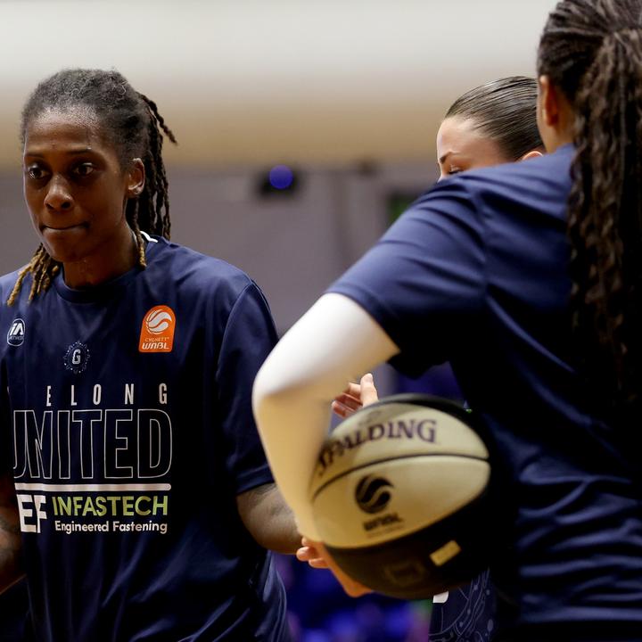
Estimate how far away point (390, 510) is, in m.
3.402
